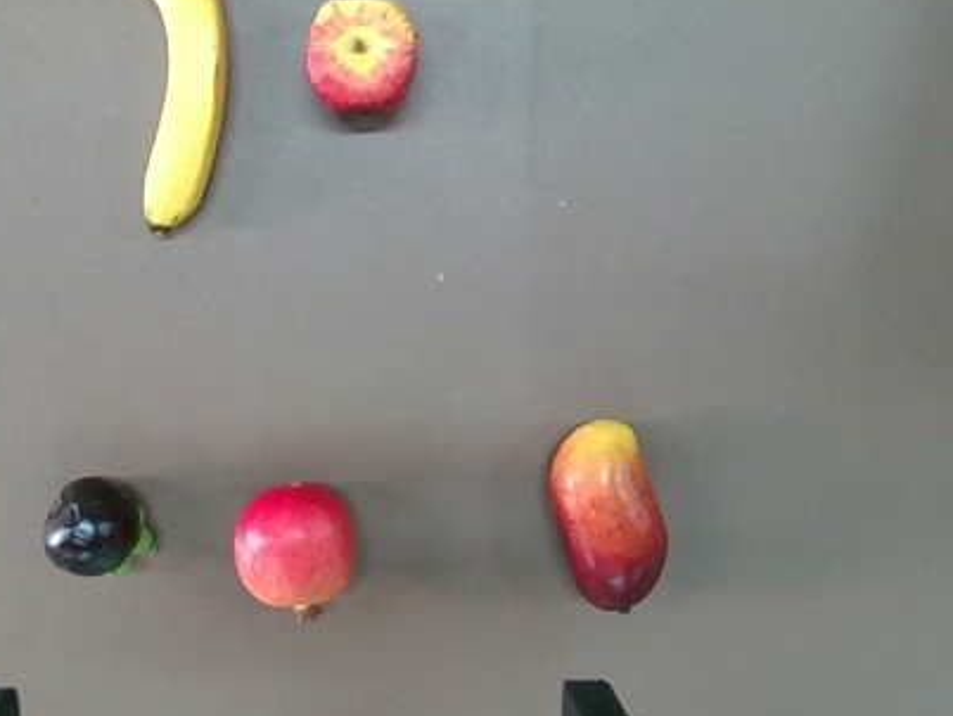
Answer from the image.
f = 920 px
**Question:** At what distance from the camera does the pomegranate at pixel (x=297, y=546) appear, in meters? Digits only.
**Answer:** 0.554

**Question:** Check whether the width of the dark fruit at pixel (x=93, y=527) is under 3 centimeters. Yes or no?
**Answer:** No

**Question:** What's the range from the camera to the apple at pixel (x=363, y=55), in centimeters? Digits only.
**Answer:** 51.3

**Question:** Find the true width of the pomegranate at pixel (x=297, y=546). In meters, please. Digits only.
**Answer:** 0.076

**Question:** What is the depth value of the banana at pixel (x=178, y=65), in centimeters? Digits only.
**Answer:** 54.3

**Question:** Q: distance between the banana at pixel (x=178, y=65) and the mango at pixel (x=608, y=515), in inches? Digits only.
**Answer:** 14.7

